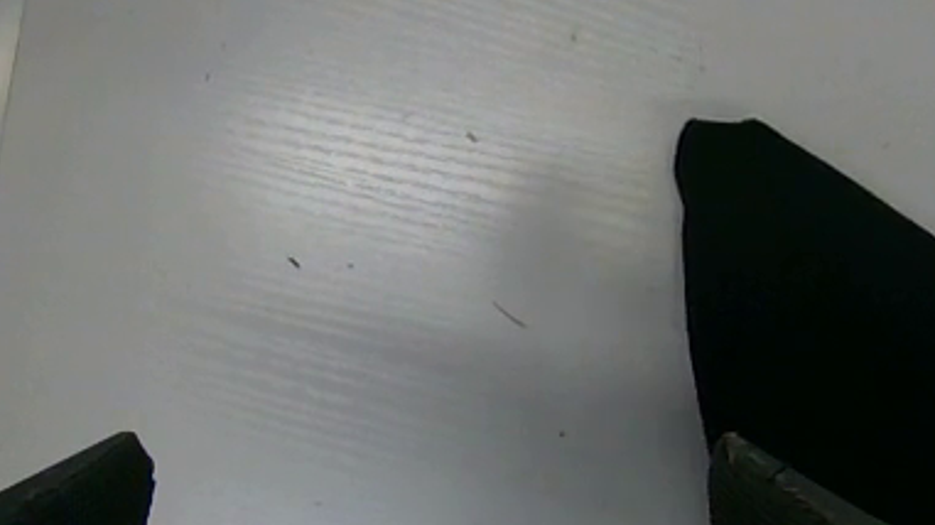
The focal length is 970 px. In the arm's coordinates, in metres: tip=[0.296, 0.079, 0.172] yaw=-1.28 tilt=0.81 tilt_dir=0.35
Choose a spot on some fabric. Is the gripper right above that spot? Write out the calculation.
Fabric: at (857, 344)
Spot straight below the gripper: (476, 355)
Error right in the picture ≈ 0.118 m
Error up in the picture ≈ 0.005 m
Picture right, in the arm's axes = (cos(yaw), sin(yaw)) = (cos(-1.28), sin(-1.28)) = (0.287, -0.958)
Picture up, in the arm's axes = (-sin(yaw), cos(yaw)) = (0.958, 0.287)
Move = error right · picture right + error up · picture up = 0.118 · (0.287, -0.958) + 0.005 · (0.958, 0.287) = (0.039, -0.112) m
Goal = tip + move = (0.296, 0.079) + (0.039, -0.112) = (0.335, -0.033) m
Distance to move = √(0.039² + (-0.112)²) = 0.119 m
Lined up (within 0.02 m)? 0.119 ≥ 0.02, so no
